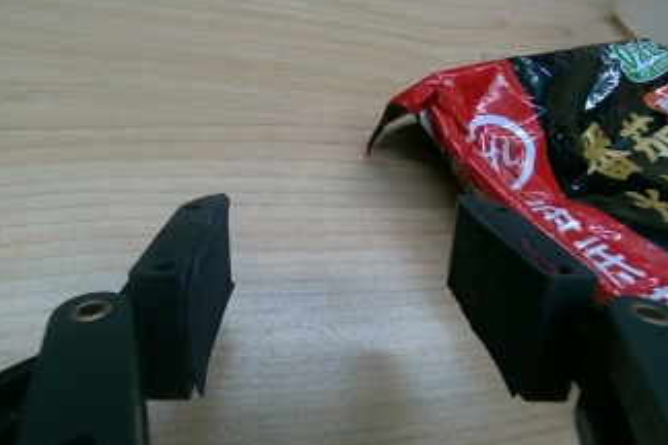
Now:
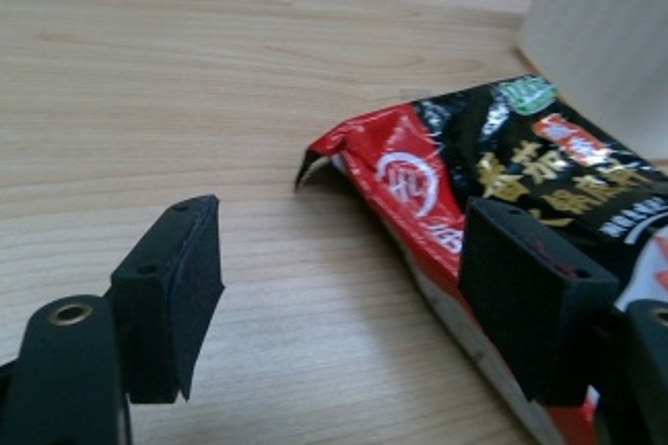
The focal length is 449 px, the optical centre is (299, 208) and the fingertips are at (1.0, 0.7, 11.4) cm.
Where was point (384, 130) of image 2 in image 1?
[478, 88]
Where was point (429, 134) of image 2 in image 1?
[529, 97]
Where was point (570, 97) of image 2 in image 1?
out of view
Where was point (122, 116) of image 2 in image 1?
[179, 63]
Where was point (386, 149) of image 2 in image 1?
[478, 110]
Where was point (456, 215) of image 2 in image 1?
[555, 191]
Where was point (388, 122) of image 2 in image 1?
[483, 78]
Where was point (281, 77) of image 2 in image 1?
[350, 32]
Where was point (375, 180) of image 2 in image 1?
[466, 143]
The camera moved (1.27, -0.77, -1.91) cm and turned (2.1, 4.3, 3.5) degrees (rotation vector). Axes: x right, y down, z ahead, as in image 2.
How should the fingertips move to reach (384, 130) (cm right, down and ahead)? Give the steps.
In image 1: (478, 88)
Lens distortion: small
Without the rotation = (478, 88) rotated by (-2.1, -4.3, -3.5) degrees = (432, 99)
Disparity in x = 432 - 384 = 48 px
Pixels from centre = 432 - 299 = 133 px
Depth = (focal length * move right - pixels from centre * move ahead) / disparity = (449 * 1.27 - 133 * (-1.91)) / 48 = (570.23 - (-254.03)) / 48 = 824.26 / 48 = 17.2 cm
Right of the camera = (x - centre x) * depth / focal length = (384 - 299) * 17.2 / 449 = 3.3 cm
Down from the camera = (y - centre y) * depth / focal length = (130 - 208) * 17.2 / 449 = -3.0 cm
Offset = (right, down, depth) - fingertips = (3.3, -3.0, 17.2) - (1.0, 0.7, 11.4) = (2.3, -3.7, 5.8) cm
Between the fingers? no
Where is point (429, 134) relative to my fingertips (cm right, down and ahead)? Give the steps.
In image 1: (529, 97)
Lens distortion: small
Without the rotation = (529, 97) rotated by (-2.1, -4.3, -3.5) degrees = (480, 106)
Disparity in x = 480 - 429 = 51 px
Pixels from centre = 480 - 299 = 181 px
Depth = (focal length * move right - pixels from centre * move ahead) / disparity = (449 * 1.27 - 181 * (-1.91)) / 51 = (570.23 - (-345.71)) / 51 = 915.94 / 51 = 18.0 cm
Right of the camera = (x - centre x) * depth / focal length = (429 - 299) * 18.0 / 449 = 5.2 cm
Down from the camera = (y - centre y) * depth / focal length = (134 - 208) * 18.0 / 449 = -3.0 cm
Offset = (right, down, depth) - fingertips = (5.2, -3.0, 18.0) - (1.0, 0.7, 11.4) = (4.2, -3.7, 6.6) cm
Between the fingers? no
